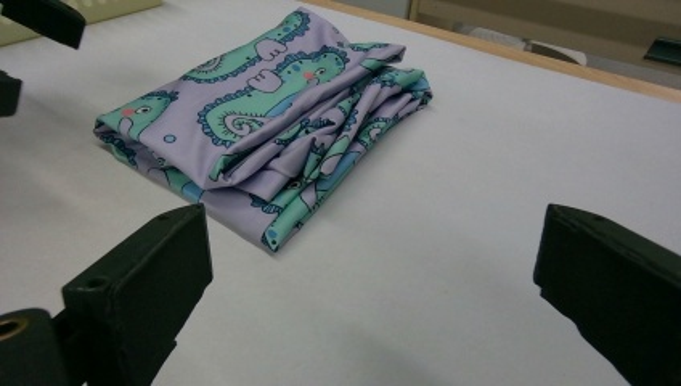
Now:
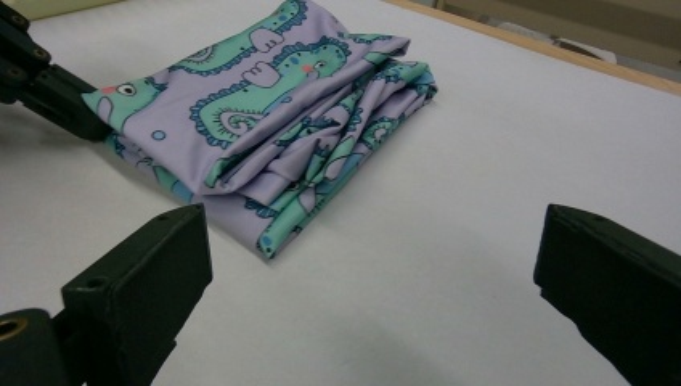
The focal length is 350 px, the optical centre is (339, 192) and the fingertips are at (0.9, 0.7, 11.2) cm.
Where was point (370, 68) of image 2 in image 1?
[367, 74]
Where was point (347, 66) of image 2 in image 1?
[345, 72]
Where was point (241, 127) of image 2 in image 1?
[244, 129]
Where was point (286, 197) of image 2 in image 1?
[288, 194]
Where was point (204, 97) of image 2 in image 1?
[211, 102]
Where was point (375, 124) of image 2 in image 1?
[370, 124]
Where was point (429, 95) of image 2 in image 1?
[424, 101]
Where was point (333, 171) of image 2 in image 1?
[328, 167]
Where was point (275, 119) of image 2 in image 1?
[277, 122]
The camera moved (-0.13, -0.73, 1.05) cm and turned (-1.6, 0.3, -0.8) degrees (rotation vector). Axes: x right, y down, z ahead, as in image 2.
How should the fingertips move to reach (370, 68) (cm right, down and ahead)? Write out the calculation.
Same point in image 1: (367, 74)
Lens distortion: small
With the camera's turn undone = (367, 74) rotated by (1.6, -0.3, 0.8) degrees = (367, 63)
Shift in y = 63 − 68 = -5 px, too small to triangulate
Depth by eye ≈ 23.5 cm
Right of the camera = (x − centre x) × depth ÷ focal length = (370 − 339) × 23.5 ÷ 350 = 2.1 cm
Down from the camera = (y − centre y) × depth ÷ focal length = (68 − 192) × 23.5 ÷ 350 = -8.3 cm
Offset = (right, down, depth) − fingertips = (2.1, -8.3, 23.5) − (0.9, 0.7, 11.2) = (1.2, -9.0, 12.3) cm
Would closing now pinch that exact spot? no
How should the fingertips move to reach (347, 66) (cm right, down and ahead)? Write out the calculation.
Same point in image 1: (345, 72)
Lens distortion: small
With the camera's turn undone = (345, 72) rotated by (1.6, -0.3, 0.8) degrees = (345, 61)
Shift in y = 61 − 66 = -5 px, too small to triangulate
Depth by eye ≈ 23.3 cm
Right of the camera = (x − centre x) × depth ÷ focal length = (347 − 339) × 23.3 ÷ 350 = 0.5 cm
Down from the camera = (y − centre y) × depth ÷ focal length = (66 − 192) × 23.3 ÷ 350 = -8.4 cm
Offset = (right, down, depth) − fingertips = (0.5, -8.4, 23.3) − (0.9, 0.7, 11.2) = (-0.4, -9.1, 12.1) cm
Would closing now pinch that exact spot? no
